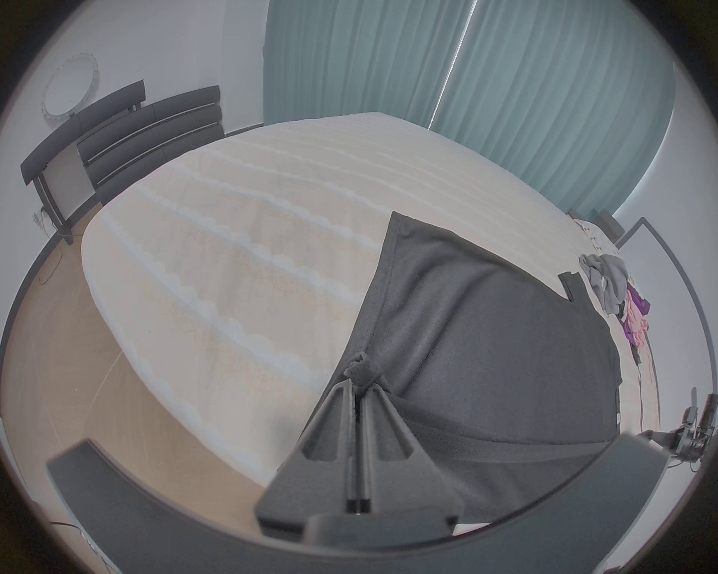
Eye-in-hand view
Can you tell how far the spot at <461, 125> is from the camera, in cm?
105.2 cm
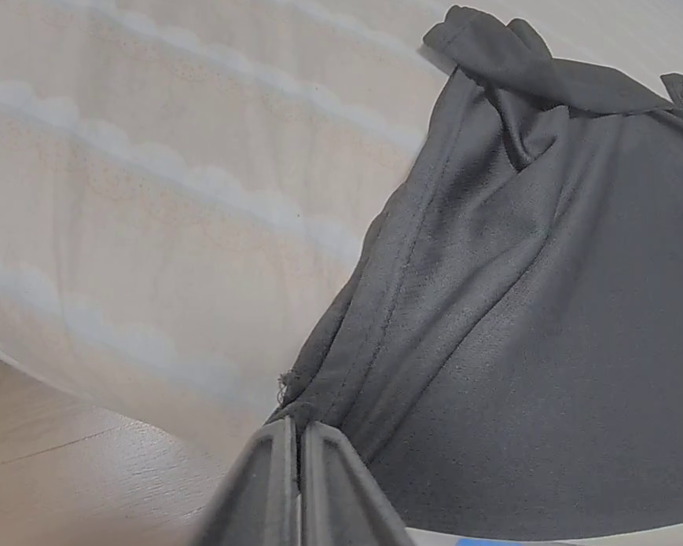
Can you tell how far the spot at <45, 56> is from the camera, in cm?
16.1 cm
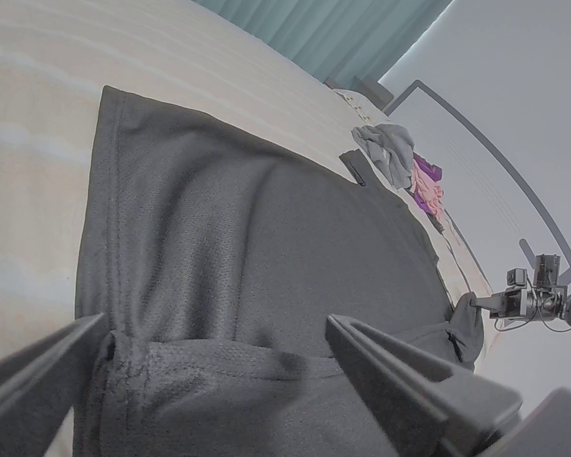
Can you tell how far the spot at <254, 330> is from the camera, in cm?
12.6 cm
